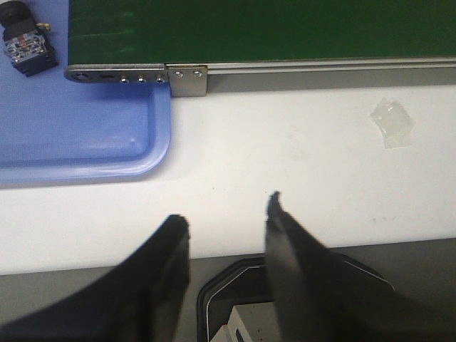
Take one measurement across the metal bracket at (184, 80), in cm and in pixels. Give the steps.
Actual size ≈ 3.3 cm
Opposite edges: (169, 80), (206, 80)
Size in pixels = 206 - 169 = 37 px
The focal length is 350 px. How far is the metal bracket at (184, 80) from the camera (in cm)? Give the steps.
Depth = focal length · actual size / size in pixels = 350 · 3.3 / 37 = 31.2 cm
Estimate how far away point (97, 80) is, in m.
0.291
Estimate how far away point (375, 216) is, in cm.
35.9
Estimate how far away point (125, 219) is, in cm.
32.6
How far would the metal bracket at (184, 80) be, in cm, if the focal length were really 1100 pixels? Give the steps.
Depth = focal length · actual size / size in pixels = 1100 · 3.3 / 37 = 98.1 cm
